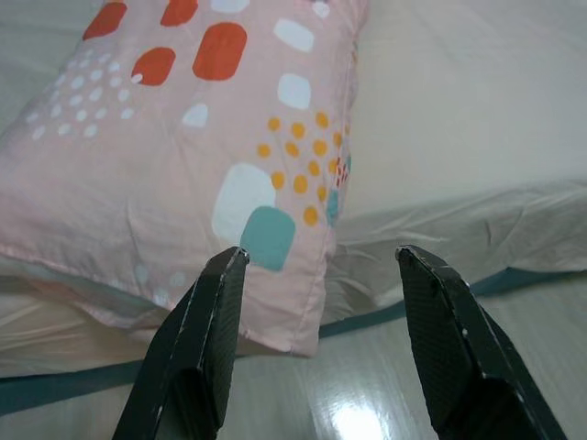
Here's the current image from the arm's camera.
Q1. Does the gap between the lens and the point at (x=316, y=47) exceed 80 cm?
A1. no

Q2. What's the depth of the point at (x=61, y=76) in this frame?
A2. Approximately 35.5 cm.

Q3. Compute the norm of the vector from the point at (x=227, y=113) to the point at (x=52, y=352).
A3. The distance is about 35.7 cm.

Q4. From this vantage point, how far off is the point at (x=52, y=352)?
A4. Looks like 44.0 cm.

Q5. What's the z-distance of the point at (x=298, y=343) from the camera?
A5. Around 28.6 cm.

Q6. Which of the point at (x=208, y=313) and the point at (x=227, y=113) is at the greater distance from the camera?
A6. The point at (x=227, y=113), I'd say.

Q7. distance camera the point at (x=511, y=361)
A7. 6.9 cm.

